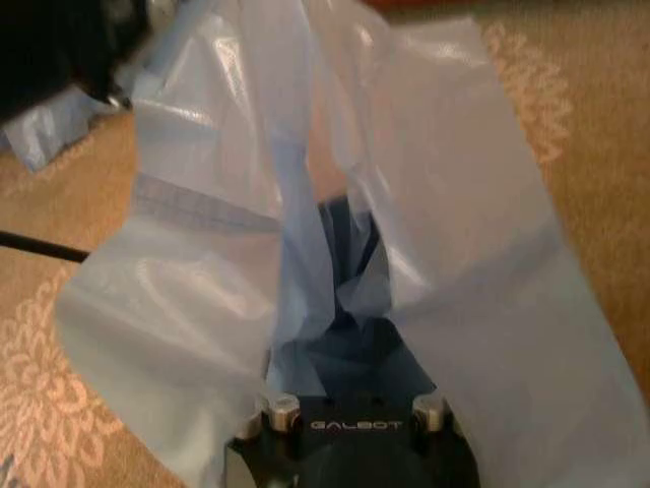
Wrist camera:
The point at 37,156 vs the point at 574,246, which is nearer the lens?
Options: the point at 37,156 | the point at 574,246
the point at 574,246
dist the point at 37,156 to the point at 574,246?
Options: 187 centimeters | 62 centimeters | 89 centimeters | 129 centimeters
129 centimeters
